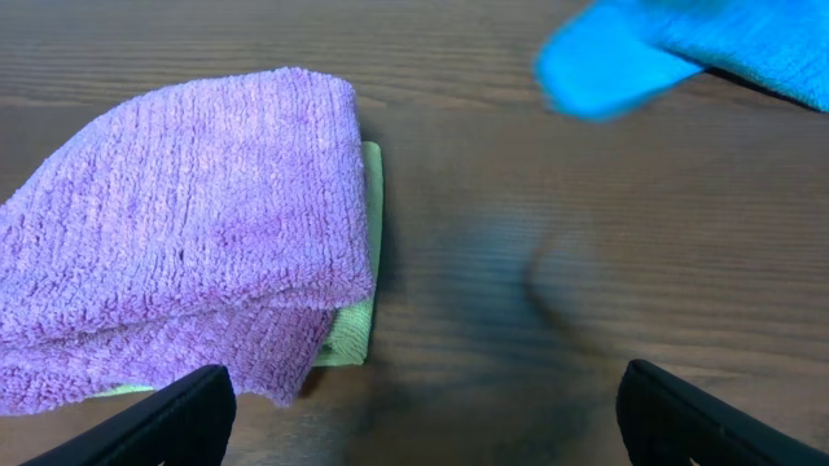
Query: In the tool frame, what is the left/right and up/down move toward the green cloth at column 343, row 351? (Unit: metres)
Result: Left by 0.032 m, down by 0.057 m
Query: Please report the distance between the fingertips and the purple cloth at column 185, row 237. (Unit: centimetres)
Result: About 11.5 cm
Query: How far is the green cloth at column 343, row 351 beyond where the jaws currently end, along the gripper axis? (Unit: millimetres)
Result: About 74 mm
